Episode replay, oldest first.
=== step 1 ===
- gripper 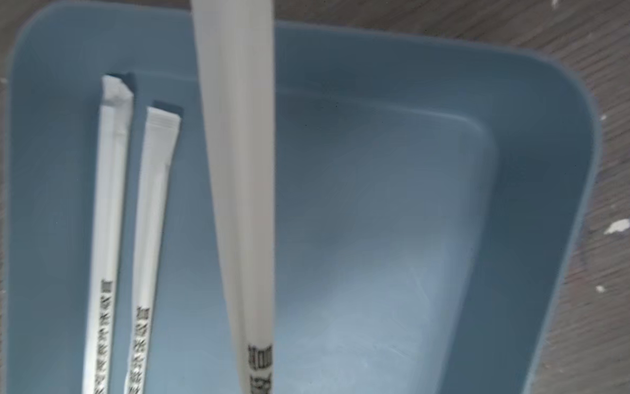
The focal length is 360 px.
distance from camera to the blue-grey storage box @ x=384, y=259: 15 cm
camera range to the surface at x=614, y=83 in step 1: 14 cm
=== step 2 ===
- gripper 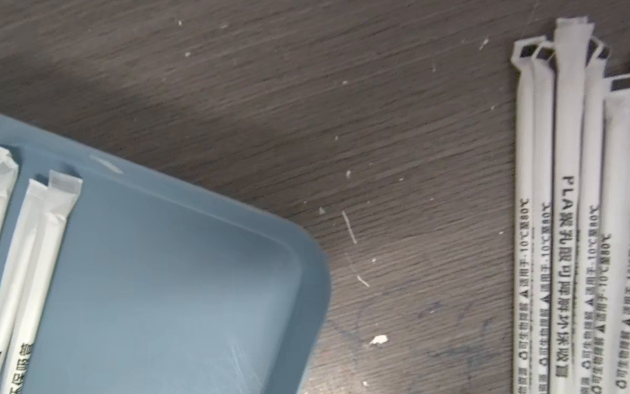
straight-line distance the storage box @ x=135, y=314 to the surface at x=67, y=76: 12 cm
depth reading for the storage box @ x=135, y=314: 17 cm
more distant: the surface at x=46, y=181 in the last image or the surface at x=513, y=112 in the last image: the surface at x=513, y=112 in the last image
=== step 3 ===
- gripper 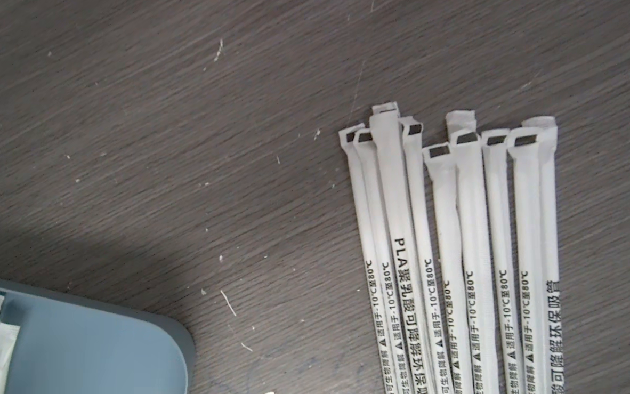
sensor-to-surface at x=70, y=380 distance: 19 cm
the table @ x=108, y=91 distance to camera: 21 cm
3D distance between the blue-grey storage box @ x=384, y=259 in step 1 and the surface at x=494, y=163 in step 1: 5 cm
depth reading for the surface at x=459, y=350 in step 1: 15 cm
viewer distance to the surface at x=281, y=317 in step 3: 20 cm
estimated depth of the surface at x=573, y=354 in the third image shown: 20 cm
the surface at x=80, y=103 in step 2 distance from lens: 17 cm
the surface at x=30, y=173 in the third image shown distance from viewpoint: 20 cm
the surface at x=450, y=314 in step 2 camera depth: 18 cm
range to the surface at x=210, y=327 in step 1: 15 cm
